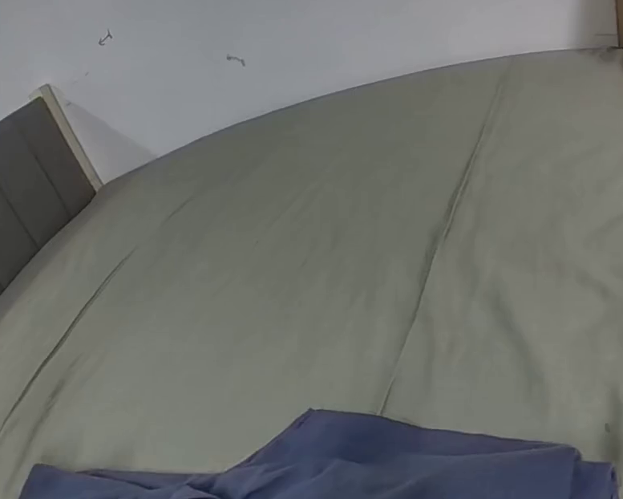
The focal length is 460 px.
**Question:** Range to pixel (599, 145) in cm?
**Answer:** Approximately 45.4 cm.

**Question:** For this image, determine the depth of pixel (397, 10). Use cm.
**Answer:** Around 99.3 cm.

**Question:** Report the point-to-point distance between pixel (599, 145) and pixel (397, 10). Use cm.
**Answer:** Close to 70.9 cm.

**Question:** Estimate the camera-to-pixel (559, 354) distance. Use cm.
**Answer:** 24.5 cm, roughly.

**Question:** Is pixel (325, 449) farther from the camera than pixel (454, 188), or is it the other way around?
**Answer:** Pixel (454, 188) is further.

